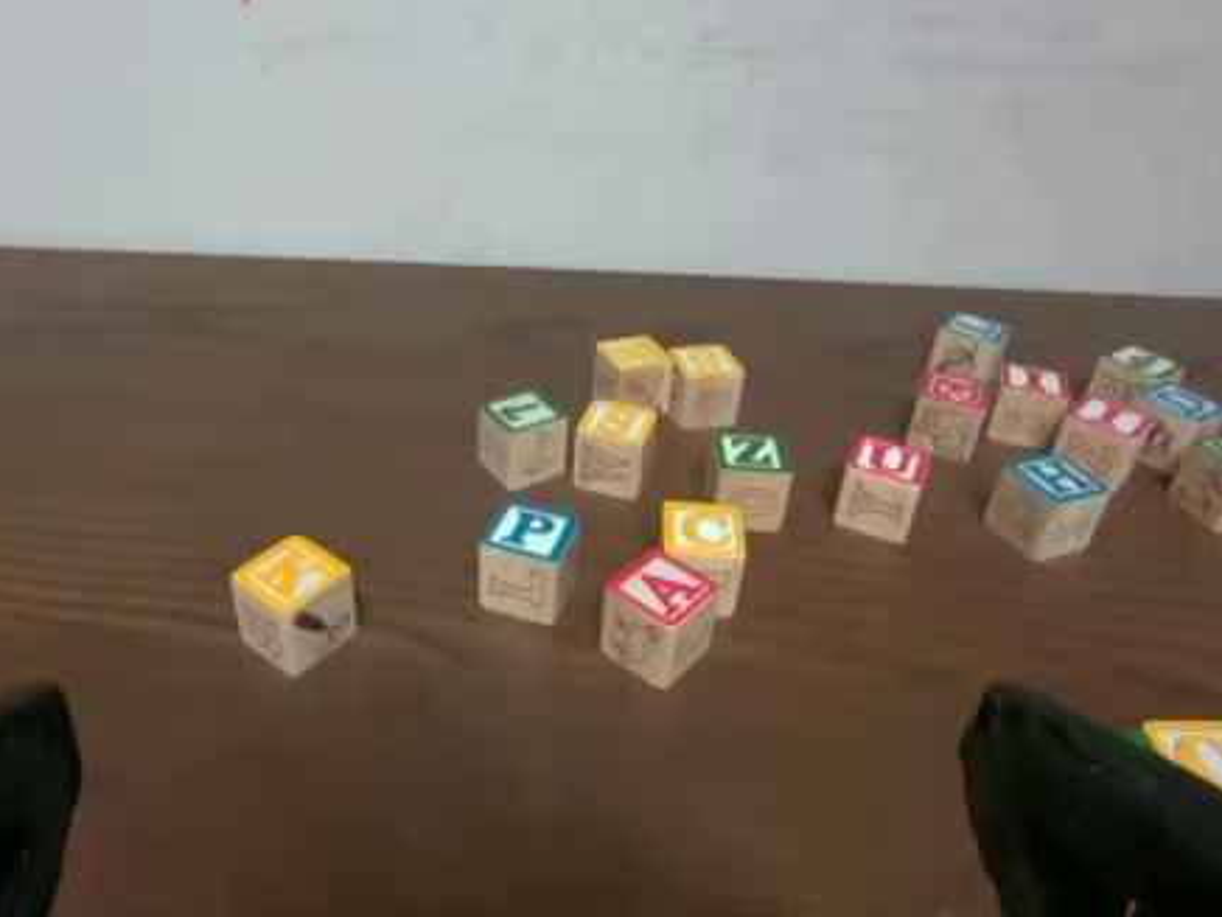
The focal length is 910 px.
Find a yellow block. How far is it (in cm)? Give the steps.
Pixel: (292, 570)
Edges: (255, 596), (325, 550)
Size in the image = sqrt((325 - 255)**2 + (596 - 550)**2) = 84 px
True size ~ 2.9 cm
Distance = focal length * true size / size in the image = 910 * 2.9 / 84 = 31.4 cm
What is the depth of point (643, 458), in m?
0.39
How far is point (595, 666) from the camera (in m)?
0.32
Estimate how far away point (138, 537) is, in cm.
37.5
